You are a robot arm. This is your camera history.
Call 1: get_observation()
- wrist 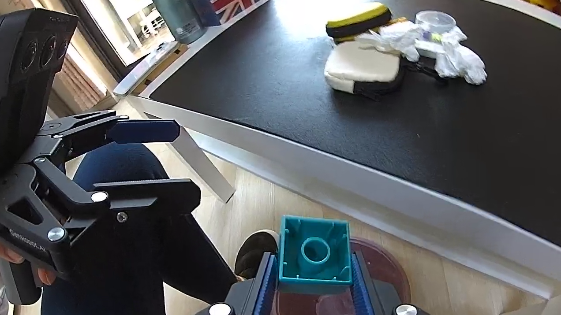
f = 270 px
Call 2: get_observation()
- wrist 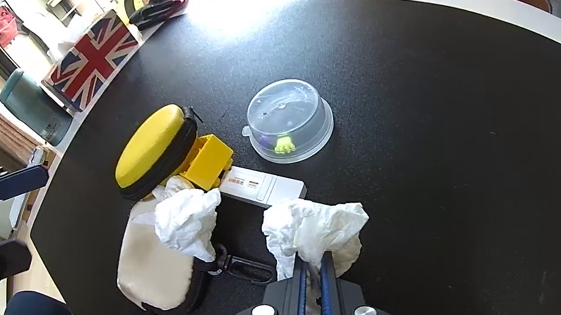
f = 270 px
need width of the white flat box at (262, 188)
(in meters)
About 0.021 meters across.

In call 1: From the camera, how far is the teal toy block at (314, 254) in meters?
I'd estimate 0.119 meters.

